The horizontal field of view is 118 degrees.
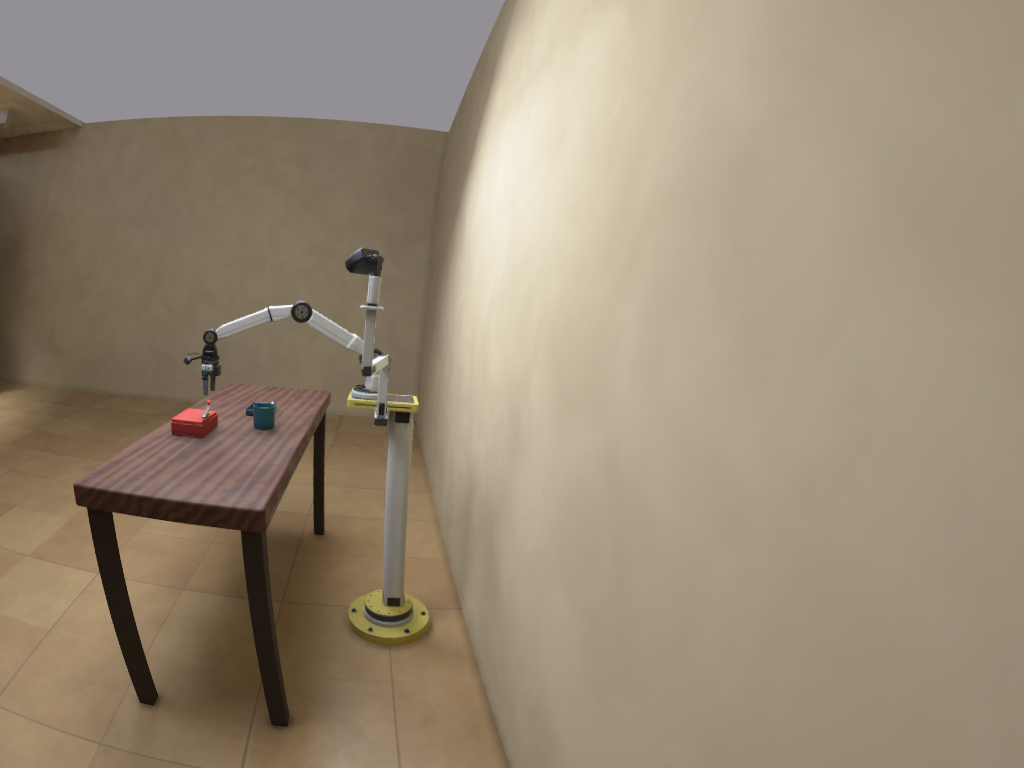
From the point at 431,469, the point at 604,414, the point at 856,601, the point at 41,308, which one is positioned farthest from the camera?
the point at 41,308

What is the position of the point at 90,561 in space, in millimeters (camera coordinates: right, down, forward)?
(-2139, 901, 1763)

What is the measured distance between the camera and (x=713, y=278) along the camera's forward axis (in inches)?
24.61

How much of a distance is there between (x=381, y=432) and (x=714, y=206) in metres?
4.753

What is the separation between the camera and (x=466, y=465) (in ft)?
7.512

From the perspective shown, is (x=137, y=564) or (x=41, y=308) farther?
(x=41, y=308)

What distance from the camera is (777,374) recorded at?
0.500 meters

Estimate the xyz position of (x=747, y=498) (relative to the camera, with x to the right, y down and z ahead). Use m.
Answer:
(0.277, 0.135, 0.529)

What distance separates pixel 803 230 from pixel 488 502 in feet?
5.012

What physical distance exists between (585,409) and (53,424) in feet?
16.877

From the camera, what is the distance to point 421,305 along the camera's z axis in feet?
18.050

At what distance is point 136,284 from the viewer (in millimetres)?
4594

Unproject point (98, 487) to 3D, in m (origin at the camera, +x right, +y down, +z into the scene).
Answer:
(-1.106, 0.277, 0.984)

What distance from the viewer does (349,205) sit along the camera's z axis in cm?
510.2

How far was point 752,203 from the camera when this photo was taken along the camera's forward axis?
1.785 feet

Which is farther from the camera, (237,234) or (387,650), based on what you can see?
(237,234)

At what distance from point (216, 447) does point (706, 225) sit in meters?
1.583

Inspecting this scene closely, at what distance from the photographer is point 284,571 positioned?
2.213 meters

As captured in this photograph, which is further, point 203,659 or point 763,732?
point 203,659

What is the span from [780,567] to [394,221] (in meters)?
5.451

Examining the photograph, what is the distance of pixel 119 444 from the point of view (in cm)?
331.5

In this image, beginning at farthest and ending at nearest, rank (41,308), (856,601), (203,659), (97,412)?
1. (41,308)
2. (97,412)
3. (203,659)
4. (856,601)

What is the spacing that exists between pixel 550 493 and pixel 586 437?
24.2 centimetres
